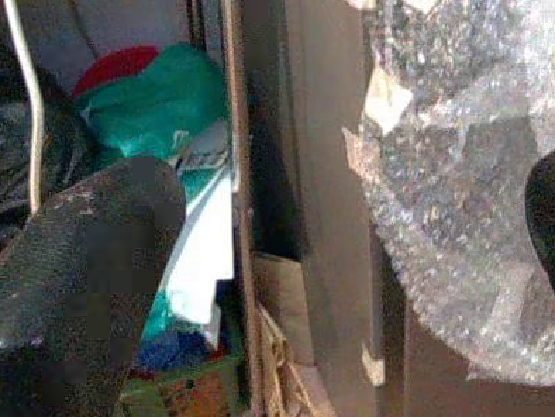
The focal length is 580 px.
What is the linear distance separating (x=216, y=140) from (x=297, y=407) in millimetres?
439

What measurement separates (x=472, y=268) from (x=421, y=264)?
0.126ft

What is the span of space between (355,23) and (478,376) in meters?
0.27

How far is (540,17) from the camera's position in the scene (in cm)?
27.1

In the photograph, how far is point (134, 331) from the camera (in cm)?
8.4

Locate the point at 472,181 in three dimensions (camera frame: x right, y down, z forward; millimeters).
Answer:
(124, -17, 354)

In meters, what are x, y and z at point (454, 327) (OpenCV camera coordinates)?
(0.126, 0.084, 0.406)

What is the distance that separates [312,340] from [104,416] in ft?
2.83

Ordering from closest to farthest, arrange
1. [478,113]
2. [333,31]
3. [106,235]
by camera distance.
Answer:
[106,235], [478,113], [333,31]

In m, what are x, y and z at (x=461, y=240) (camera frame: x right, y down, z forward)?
(0.124, 0.021, 0.381)

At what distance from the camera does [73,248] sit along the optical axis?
0.224 feet

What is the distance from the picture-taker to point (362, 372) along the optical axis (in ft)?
2.17

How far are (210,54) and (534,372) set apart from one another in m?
0.65

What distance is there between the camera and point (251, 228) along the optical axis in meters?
0.71

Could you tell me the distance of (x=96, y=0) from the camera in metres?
0.86

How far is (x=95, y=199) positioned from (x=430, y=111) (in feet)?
0.89

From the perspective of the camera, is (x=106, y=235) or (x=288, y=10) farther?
(x=288, y=10)

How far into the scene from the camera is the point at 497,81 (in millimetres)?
297

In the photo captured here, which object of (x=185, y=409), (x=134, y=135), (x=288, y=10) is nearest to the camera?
(x=288, y=10)

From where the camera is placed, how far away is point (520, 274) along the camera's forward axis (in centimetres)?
40.3

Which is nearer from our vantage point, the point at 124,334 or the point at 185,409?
the point at 124,334

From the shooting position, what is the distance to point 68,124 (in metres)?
0.62

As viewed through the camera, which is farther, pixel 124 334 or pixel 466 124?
pixel 466 124
